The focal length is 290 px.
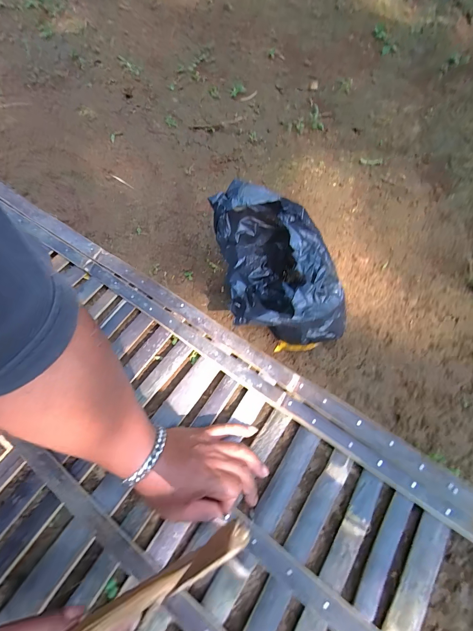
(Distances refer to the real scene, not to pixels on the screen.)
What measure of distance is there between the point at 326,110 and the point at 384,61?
22.3cm

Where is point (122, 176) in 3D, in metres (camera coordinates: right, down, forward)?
(-0.248, -0.301, 0.635)

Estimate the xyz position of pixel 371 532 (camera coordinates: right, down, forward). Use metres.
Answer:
(0.159, 0.256, 0.346)

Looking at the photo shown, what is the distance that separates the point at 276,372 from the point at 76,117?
2.751 feet

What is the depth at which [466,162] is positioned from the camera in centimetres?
57.5

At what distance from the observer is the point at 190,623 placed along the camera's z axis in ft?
1.005

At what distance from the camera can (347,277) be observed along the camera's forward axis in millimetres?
488

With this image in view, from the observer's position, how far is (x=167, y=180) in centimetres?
61.1

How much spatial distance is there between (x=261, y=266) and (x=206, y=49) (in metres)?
0.793

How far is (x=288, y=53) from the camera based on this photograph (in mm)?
793

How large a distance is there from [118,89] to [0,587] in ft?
3.469

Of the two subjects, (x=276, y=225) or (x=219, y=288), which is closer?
(x=276, y=225)

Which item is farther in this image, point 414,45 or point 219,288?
point 414,45

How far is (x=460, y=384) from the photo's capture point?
40.9 centimetres

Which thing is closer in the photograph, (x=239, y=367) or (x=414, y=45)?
(x=239, y=367)

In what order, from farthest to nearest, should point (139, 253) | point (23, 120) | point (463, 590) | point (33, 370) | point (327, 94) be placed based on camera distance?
point (23, 120) > point (327, 94) > point (139, 253) > point (463, 590) > point (33, 370)

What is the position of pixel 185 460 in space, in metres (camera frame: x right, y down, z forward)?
(-0.057, 0.163, 0.329)

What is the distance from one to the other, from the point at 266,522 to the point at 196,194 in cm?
56.5

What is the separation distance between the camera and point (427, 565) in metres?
0.320

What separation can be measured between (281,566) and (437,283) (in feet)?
1.485

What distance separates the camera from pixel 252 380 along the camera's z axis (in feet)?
1.351

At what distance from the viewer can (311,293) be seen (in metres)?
0.355

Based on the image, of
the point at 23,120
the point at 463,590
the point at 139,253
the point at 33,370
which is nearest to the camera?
the point at 33,370
